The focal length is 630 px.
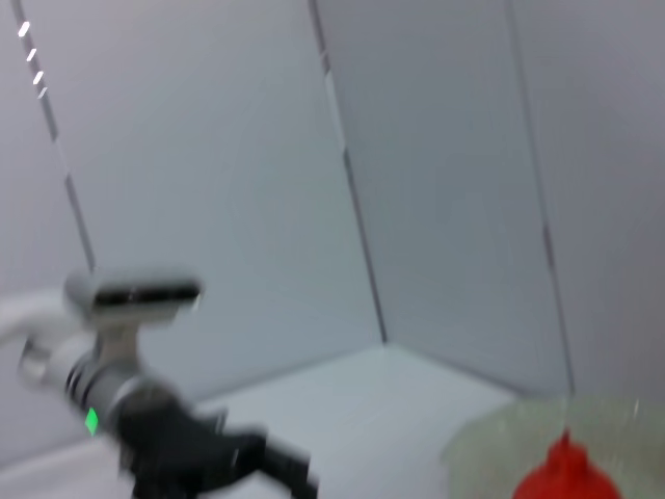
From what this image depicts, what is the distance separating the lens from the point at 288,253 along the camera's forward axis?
0.97m

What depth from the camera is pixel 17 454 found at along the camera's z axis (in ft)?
2.77

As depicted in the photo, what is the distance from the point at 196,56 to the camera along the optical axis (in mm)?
902

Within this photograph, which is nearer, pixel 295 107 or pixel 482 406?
pixel 482 406

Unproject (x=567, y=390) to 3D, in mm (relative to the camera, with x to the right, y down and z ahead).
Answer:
(245, 150, 681)

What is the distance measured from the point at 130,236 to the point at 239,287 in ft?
0.57

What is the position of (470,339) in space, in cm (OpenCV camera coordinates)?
(17.0, 11.6, 82.4)

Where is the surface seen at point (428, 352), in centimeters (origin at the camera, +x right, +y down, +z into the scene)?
(13.1, 15.1, 92.9)

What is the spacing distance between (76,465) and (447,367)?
0.49m

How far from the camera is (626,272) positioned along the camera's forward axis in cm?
57.1

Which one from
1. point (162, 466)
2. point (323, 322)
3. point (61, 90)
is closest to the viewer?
point (162, 466)

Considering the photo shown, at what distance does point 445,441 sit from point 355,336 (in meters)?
0.37

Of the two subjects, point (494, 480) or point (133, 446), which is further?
point (494, 480)

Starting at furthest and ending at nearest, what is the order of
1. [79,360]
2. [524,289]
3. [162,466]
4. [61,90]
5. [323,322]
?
[323,322] > [61,90] > [524,289] > [79,360] > [162,466]

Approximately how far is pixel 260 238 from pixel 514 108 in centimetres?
45.2

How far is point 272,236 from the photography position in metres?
0.96

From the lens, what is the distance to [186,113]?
0.90 m

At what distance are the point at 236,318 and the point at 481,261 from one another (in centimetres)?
39.3

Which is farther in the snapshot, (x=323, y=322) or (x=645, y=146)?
(x=323, y=322)

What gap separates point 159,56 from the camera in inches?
34.82

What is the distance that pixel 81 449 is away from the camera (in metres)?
0.83

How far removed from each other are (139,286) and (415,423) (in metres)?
0.39

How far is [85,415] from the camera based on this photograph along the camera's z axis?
0.48 m
